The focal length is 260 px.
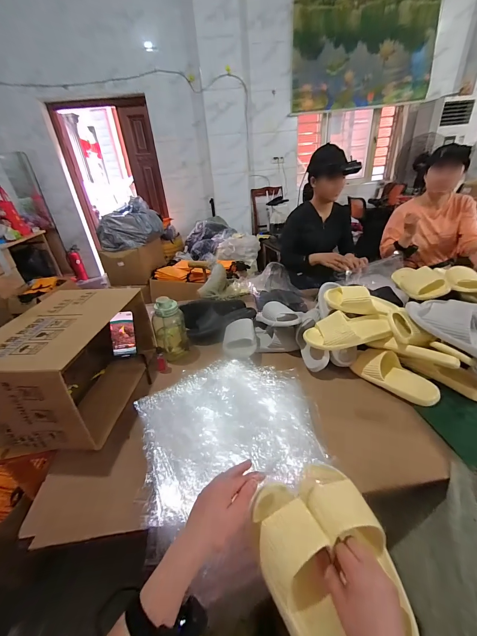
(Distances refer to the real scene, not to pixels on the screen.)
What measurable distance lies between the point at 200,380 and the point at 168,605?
18.41 inches

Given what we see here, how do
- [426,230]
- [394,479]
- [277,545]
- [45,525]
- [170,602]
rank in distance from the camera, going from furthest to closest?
[426,230], [394,479], [45,525], [277,545], [170,602]

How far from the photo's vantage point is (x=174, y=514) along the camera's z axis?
47.9 cm

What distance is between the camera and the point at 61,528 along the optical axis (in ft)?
1.690

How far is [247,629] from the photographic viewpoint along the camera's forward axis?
1.510 feet

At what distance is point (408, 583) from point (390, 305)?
26.34 inches

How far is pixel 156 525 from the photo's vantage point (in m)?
0.475

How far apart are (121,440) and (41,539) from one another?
207mm

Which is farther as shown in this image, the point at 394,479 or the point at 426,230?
the point at 426,230

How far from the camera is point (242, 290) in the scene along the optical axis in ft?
5.249

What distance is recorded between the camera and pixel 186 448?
23.01 inches

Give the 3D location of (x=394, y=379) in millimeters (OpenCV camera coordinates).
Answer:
(439, 174, 728)

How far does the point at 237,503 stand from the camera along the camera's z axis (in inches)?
14.93

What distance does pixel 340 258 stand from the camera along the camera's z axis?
1318 millimetres

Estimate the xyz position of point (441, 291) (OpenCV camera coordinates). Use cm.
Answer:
(69.9, -9.0, 89.1)

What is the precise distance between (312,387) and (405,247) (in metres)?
1.137

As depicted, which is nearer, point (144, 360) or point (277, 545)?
point (277, 545)

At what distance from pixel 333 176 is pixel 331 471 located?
1.317m

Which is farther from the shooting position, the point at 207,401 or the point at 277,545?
the point at 207,401

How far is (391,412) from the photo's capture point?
69.9cm

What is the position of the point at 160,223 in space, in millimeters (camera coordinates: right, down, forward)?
(-795, -959, 2621)

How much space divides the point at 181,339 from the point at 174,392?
0.239 metres

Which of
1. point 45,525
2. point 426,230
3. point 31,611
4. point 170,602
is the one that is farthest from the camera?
point 426,230
